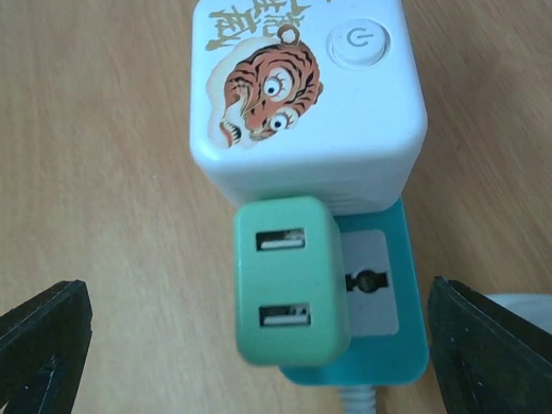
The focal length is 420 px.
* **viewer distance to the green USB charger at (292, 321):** 3.8 inches
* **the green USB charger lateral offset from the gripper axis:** Right by 0.3 inches
